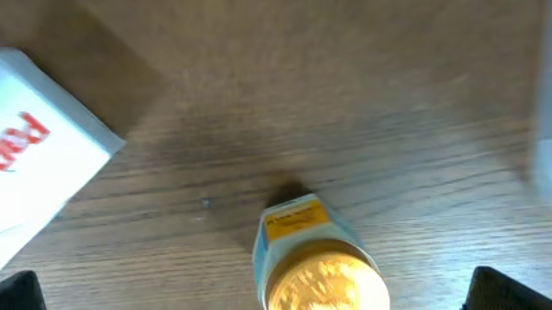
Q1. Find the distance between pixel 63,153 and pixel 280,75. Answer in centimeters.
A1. 8.5

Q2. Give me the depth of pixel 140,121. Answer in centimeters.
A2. 17.2

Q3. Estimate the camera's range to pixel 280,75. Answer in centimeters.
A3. 17.4

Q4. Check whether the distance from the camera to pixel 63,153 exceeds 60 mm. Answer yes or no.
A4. Yes

